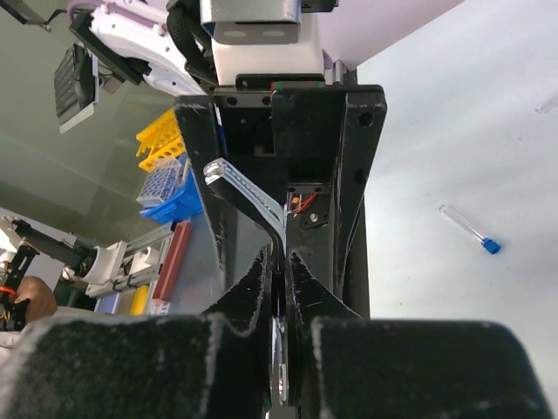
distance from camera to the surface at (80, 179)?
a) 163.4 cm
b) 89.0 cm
a

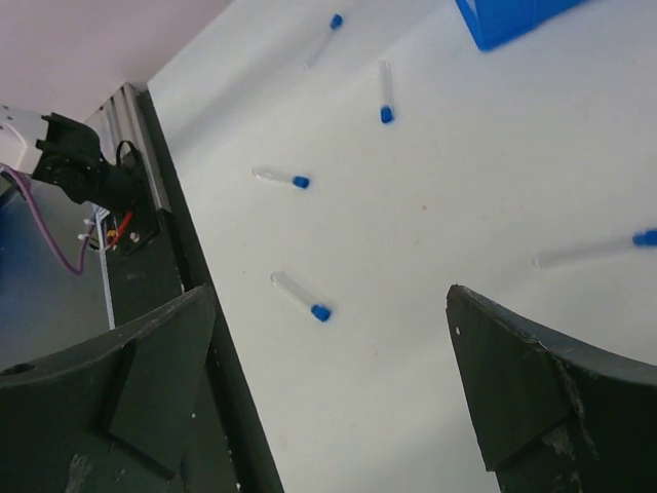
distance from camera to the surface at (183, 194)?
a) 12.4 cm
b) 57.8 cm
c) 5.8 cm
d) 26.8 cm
b

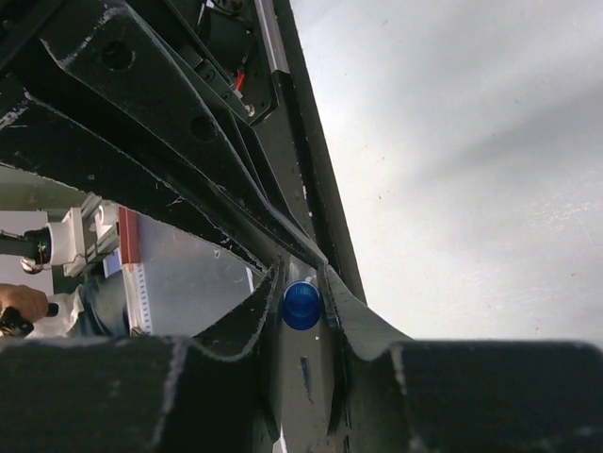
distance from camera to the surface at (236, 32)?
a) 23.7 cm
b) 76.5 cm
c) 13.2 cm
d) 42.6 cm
d

